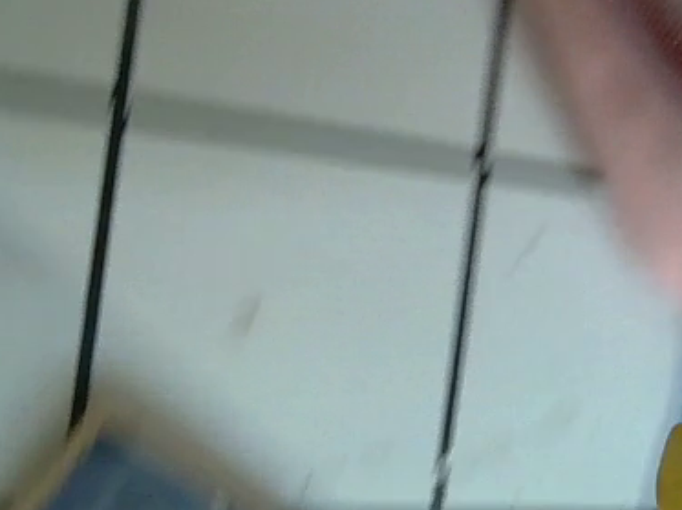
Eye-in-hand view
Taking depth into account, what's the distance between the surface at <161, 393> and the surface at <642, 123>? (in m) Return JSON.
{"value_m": 0.151}
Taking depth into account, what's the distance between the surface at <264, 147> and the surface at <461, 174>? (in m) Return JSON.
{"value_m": 0.057}
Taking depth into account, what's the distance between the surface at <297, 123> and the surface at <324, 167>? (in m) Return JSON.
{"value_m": 0.014}
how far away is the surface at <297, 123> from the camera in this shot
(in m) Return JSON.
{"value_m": 0.185}
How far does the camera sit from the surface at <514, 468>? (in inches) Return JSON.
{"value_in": 8.6}
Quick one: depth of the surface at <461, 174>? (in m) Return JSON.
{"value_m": 0.202}
